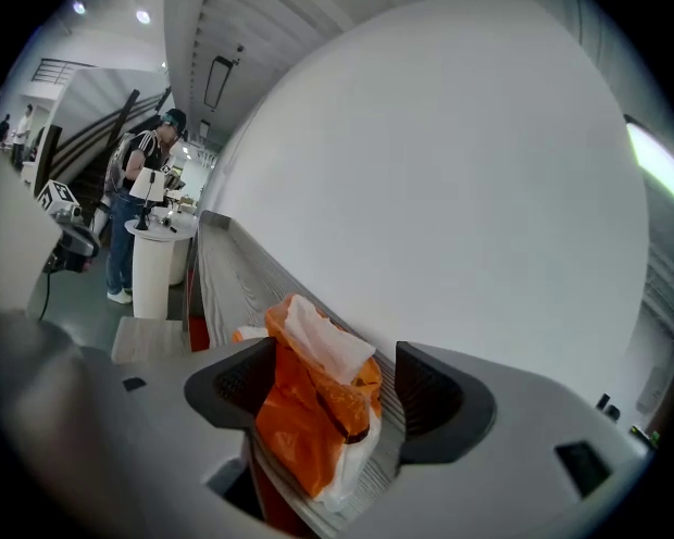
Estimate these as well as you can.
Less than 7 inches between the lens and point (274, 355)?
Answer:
Yes.
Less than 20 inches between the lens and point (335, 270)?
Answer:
Yes.
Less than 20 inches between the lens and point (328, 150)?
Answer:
Yes.
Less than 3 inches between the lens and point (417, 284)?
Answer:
No.
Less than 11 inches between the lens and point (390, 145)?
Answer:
Yes.
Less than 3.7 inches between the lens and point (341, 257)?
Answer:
No.
